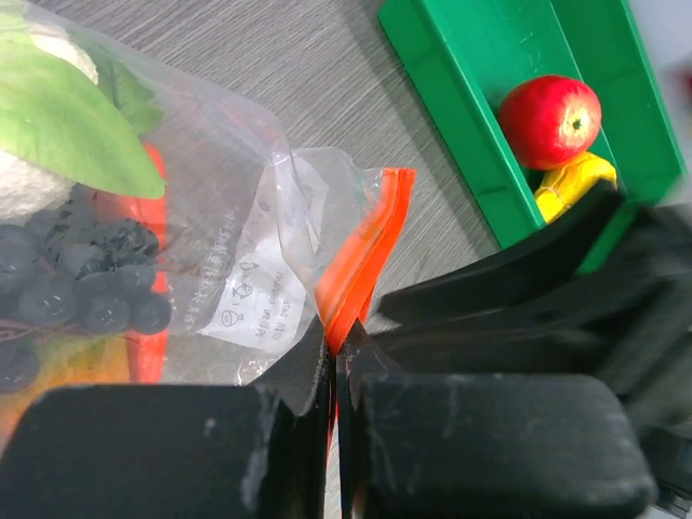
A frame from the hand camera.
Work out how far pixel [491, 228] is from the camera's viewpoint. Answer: 15.5 inches.
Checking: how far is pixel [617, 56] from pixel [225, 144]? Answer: 16.1 inches
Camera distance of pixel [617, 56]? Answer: About 16.9 inches.
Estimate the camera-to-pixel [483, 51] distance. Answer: 15.6 inches.
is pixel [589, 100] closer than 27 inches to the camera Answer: yes
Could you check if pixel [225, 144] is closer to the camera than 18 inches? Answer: yes
